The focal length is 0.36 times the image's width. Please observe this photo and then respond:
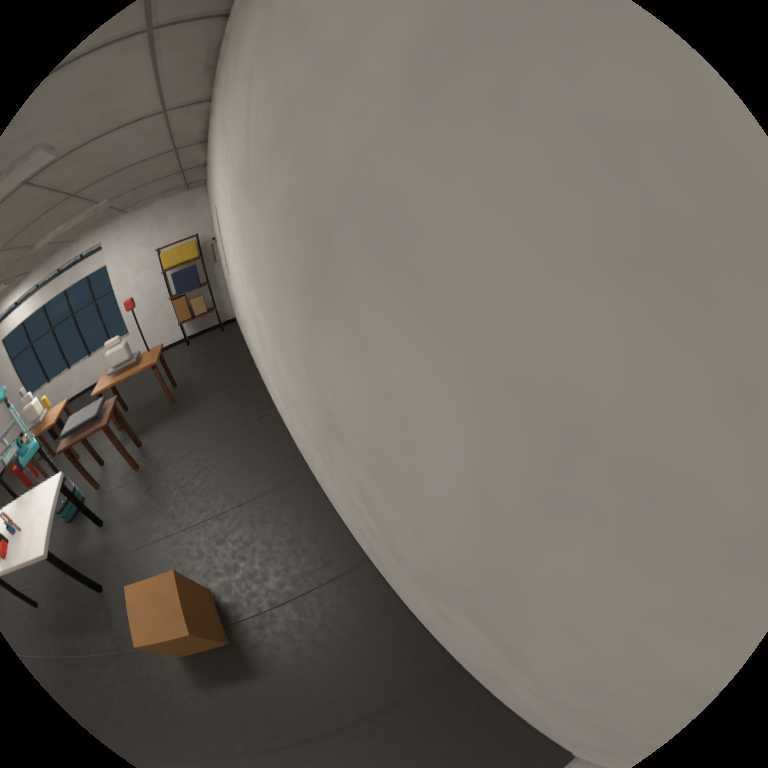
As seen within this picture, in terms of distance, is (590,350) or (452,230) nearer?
(590,350)

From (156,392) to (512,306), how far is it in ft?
16.68

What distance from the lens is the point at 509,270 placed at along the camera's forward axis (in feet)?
0.49

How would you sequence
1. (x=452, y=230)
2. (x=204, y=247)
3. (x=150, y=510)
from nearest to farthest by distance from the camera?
(x=452, y=230), (x=150, y=510), (x=204, y=247)

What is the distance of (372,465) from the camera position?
56.2 centimetres

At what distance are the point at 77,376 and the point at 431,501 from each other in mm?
7794

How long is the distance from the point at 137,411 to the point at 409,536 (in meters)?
4.67

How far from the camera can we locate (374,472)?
0.57 m

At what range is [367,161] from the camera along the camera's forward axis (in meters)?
0.20

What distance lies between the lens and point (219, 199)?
1674mm

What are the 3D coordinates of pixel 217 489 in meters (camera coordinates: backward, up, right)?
(-2.088, -0.972, -1.534)

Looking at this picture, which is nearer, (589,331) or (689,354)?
(689,354)

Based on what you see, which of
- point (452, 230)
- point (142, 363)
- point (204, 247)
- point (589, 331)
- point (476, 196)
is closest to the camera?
point (589, 331)

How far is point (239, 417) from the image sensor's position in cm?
290.0

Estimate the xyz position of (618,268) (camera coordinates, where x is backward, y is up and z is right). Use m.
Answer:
(-0.092, 0.057, 0.115)

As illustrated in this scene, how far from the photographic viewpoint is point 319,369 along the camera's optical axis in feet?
2.03

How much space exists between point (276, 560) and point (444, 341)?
2.06m

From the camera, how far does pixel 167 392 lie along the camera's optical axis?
3.04m

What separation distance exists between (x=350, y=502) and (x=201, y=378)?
150.96 inches

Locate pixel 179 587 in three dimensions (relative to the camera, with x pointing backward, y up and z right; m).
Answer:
(-0.999, -1.223, -1.229)

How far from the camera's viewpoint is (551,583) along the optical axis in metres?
0.20

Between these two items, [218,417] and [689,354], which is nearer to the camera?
[689,354]

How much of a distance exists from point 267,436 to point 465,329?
9.212 feet
